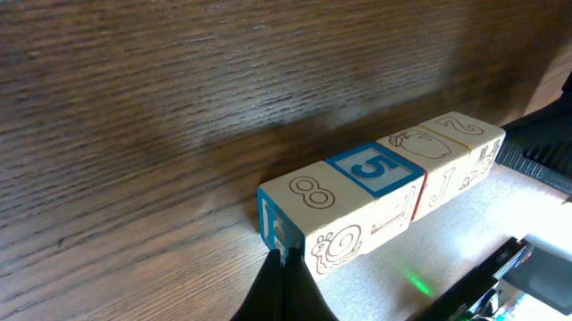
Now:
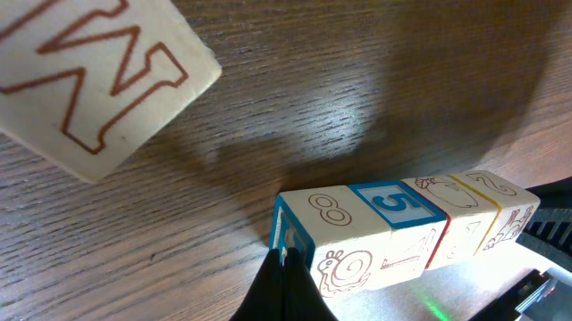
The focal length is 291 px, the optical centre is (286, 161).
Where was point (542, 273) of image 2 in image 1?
[519, 240]
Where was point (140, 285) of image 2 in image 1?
[51, 276]
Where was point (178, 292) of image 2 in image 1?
[105, 280]
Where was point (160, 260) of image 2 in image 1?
[72, 246]
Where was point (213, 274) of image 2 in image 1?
[147, 258]
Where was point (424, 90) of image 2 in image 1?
[385, 40]
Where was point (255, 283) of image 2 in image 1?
on the gripper
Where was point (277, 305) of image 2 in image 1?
on the gripper
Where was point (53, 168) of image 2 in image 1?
out of view
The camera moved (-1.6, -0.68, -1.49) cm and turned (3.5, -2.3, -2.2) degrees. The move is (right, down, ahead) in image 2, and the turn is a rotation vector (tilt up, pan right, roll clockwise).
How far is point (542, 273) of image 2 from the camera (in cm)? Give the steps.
In image 1: (519, 240)
Lens distortion: small
Corrected for the turn = (519, 240) rotated by (-3.5, 2.3, 2.2) degrees = (540, 272)
Parallax in x = 540 - 542 = -2 px, too small to triangulate
Depth ~ 51.3 cm
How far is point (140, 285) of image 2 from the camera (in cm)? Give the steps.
In image 1: (51, 276)
Lens distortion: small
Corrected for the turn = (51, 276) rotated by (-3.5, 2.3, 2.2) degrees = (60, 284)
Parallax in x = 60 - 140 = -80 px
Pixels from centre = 60 - 286 = -226 px
Depth = (focal length * move right - pixels from centre * move ahead) / parallax = (291 * (-1.6) - (-226) * (-1.49)) / (-80) = (-465.6 - 336.74) / (-80) = -802.34 / (-80) = 10.0 cm
